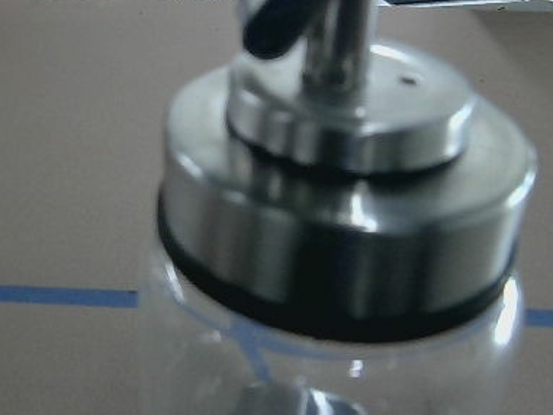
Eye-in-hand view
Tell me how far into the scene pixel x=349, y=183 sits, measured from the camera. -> 5.5 inches
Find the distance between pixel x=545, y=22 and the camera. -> 24.5 inches
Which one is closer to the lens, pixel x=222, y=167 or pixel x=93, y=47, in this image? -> pixel x=222, y=167
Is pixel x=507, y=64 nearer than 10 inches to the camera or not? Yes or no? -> no
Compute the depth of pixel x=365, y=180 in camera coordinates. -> 5.5 inches
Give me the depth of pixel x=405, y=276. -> 5.6 inches
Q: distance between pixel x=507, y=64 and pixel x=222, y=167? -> 17.8 inches
